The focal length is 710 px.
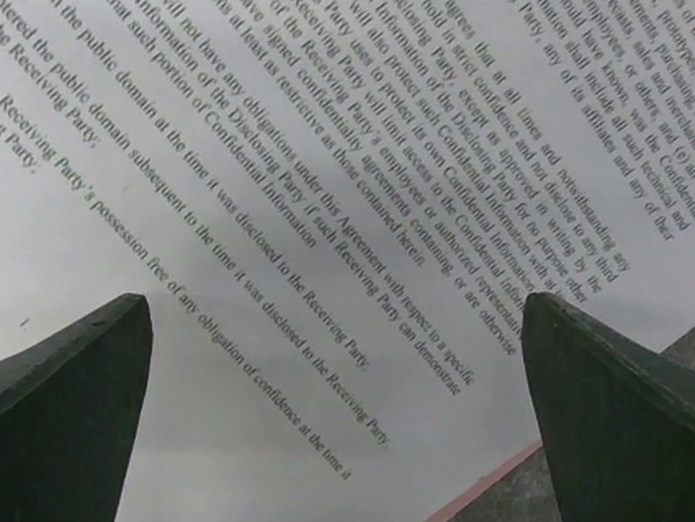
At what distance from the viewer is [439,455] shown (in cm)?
18.5

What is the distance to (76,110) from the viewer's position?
0.146 meters

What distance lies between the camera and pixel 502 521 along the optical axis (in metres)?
0.204

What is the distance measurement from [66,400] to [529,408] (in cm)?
12.1

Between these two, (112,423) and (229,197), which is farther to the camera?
(229,197)

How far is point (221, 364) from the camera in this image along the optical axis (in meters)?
0.169

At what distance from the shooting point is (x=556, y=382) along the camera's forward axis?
127 mm

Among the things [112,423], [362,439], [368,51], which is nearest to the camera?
[112,423]

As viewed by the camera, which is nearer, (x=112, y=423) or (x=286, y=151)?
(x=112, y=423)

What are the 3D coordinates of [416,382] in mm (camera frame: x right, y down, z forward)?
(17, 30, 178)

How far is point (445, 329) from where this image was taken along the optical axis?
175mm

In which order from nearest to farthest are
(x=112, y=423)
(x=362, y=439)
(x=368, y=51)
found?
(x=112, y=423), (x=368, y=51), (x=362, y=439)

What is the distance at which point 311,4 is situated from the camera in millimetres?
146

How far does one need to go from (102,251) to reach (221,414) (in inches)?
1.94

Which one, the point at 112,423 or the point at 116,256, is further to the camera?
the point at 116,256

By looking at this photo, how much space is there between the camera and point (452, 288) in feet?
0.561

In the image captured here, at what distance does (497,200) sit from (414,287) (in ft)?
0.093

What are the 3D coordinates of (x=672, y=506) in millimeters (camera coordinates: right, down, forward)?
(38, 29, 84)

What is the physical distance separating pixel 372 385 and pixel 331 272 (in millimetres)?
32

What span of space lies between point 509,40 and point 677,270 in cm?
7.3

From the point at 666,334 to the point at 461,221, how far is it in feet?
0.213

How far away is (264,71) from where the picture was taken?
0.149 metres

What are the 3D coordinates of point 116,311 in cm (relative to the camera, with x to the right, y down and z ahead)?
(-4.2, 0.9, 12.9)
